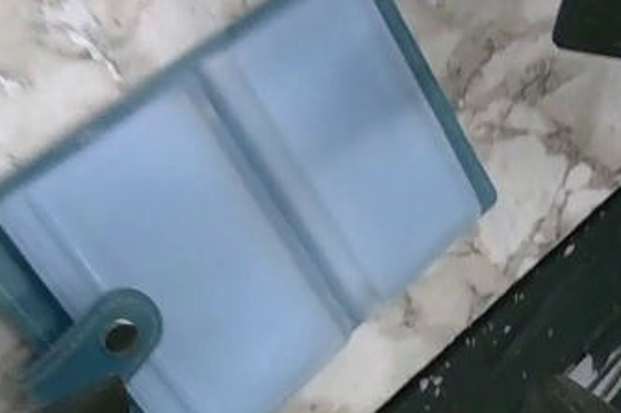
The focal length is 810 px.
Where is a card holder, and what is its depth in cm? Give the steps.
Pixel: (256, 199)
Edge pixels: (140, 87), (327, 358)
Apparent size = sqrt((327 - 140)^2 + (358 - 87)^2) = 329 px
Real size: about 10.2 cm
Distance from the camera = focal length * real size / apparent size = 810 * 10.2 / 329 = 25.1 cm
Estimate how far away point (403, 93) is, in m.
0.270
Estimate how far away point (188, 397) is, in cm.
23.3
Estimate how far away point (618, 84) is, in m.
0.352
